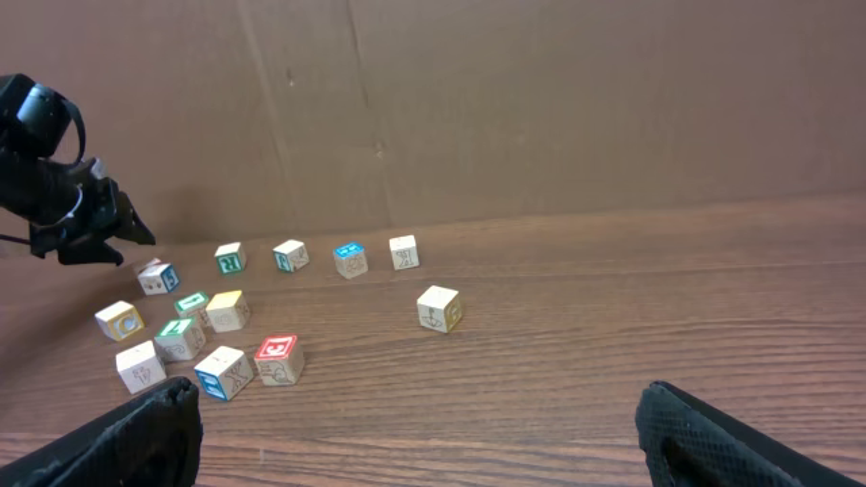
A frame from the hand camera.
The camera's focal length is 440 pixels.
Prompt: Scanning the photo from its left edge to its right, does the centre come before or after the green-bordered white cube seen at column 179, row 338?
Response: after

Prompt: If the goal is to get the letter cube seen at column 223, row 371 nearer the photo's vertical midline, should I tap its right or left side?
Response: left

